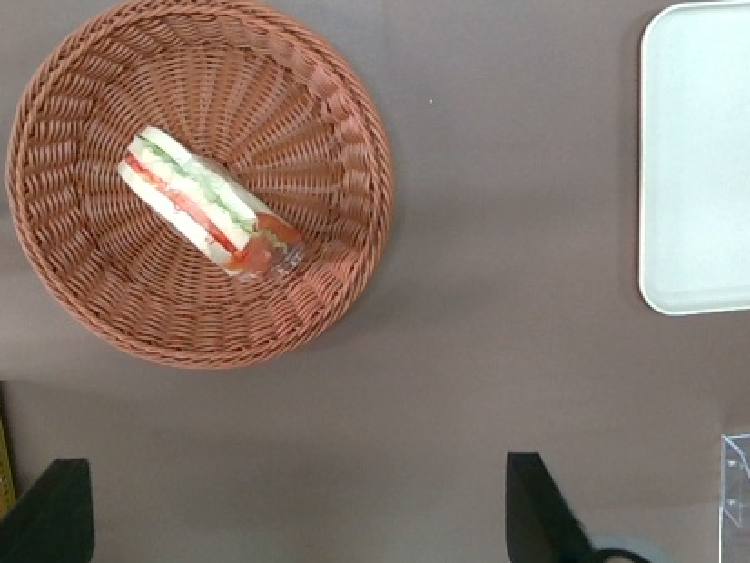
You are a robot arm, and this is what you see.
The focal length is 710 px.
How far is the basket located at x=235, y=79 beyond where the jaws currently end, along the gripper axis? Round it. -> Roughly 17 in
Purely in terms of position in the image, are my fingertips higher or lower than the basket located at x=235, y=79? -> Lower
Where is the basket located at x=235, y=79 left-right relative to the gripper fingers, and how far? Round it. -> 3 in to the left
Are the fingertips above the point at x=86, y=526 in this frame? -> Yes
